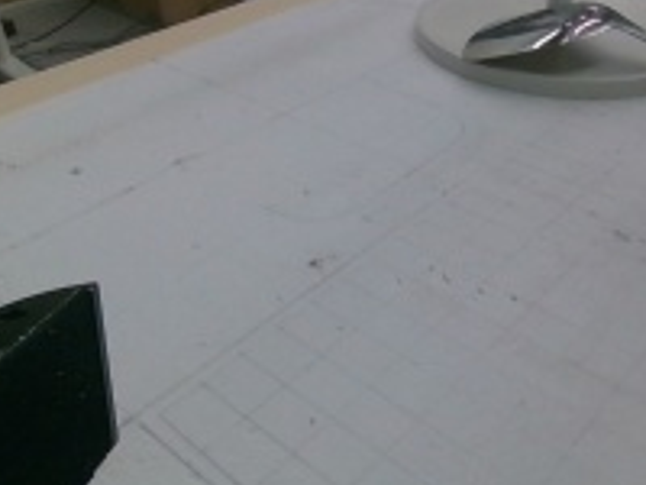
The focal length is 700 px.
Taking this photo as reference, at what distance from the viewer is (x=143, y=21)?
2400 millimetres

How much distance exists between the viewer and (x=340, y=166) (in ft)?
1.264

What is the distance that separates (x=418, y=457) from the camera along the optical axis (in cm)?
23.2

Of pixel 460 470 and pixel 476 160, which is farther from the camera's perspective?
pixel 476 160

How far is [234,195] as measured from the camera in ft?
1.204

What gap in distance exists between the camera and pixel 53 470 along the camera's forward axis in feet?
0.255

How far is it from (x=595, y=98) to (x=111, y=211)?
302mm

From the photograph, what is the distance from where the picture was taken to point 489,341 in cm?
27.5

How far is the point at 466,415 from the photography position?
245 mm

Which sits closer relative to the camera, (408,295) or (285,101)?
(408,295)

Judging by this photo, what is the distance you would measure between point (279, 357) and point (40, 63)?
2116mm

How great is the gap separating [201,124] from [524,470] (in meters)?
0.288

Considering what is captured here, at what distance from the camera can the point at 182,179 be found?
380 millimetres

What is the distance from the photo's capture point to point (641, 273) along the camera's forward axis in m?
0.304

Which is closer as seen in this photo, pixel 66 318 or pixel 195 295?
pixel 66 318

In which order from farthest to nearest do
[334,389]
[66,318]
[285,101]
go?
[285,101] → [334,389] → [66,318]

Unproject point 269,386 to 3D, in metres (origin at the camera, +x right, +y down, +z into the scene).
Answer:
(-0.019, 0.054, 0.261)

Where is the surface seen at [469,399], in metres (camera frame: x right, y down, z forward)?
(0.054, 0.057, 0.252)

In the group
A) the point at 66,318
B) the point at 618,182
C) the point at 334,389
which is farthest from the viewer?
the point at 618,182

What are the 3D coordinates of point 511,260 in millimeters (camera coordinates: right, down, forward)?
(86, 8, 315)

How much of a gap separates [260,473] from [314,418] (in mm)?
28

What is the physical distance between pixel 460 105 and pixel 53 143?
0.799ft

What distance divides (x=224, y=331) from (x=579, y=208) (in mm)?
187
